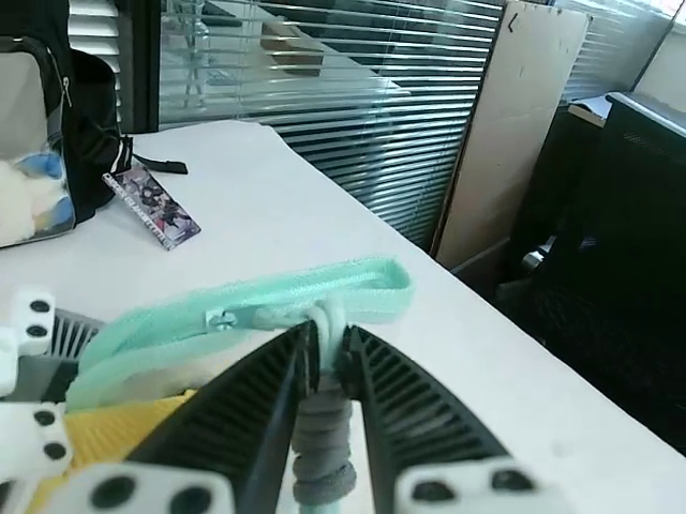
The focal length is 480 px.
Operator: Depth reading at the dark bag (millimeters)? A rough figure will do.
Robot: 395 mm
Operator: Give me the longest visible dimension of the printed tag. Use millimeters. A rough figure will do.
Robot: 91 mm
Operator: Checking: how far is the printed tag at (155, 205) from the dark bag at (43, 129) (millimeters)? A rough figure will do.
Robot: 122 mm
